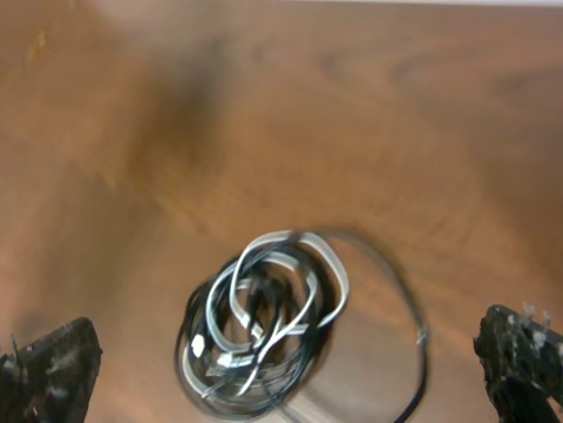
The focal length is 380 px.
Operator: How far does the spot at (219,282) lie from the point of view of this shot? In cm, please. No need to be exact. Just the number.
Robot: 37
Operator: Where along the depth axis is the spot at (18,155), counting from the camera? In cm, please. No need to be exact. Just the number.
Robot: 67
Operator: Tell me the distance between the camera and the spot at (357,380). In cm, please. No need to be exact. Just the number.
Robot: 31
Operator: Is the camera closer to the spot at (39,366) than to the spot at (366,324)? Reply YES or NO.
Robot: YES
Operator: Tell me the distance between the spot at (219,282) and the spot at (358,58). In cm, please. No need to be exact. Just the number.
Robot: 30
